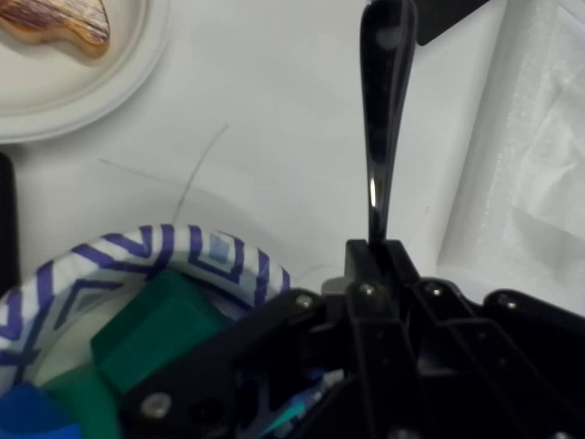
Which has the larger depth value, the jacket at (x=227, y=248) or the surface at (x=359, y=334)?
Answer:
No jacket in view.
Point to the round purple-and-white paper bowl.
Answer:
(x=99, y=259)
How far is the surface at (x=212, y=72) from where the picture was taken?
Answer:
24.0 centimeters.
